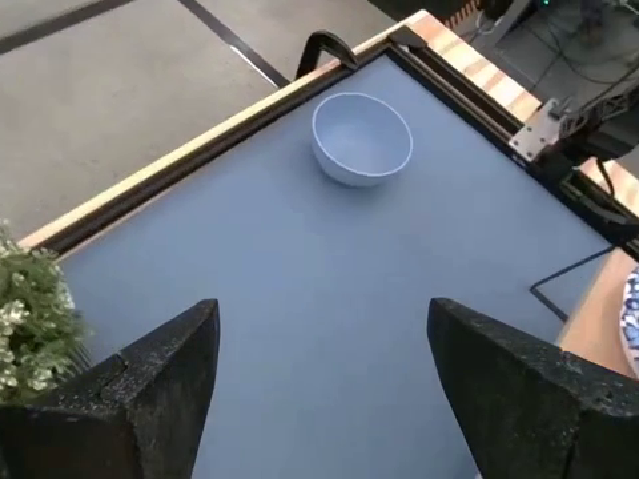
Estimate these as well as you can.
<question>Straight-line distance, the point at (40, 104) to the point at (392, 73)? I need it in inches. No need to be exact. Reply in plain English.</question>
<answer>Around 58 in, point to point.</answer>
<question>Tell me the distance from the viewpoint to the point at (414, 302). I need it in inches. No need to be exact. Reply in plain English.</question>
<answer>I'd say 25 in.</answer>
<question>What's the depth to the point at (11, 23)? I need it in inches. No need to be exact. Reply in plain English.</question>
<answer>It's roughly 69 in from the lens.</answer>
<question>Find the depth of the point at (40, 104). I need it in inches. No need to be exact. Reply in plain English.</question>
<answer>It's roughly 64 in from the lens.</answer>
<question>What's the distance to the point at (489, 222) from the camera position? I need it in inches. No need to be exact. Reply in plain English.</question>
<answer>29 in from the camera.</answer>
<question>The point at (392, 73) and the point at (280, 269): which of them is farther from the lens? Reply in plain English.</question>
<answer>The point at (392, 73) is deeper.</answer>
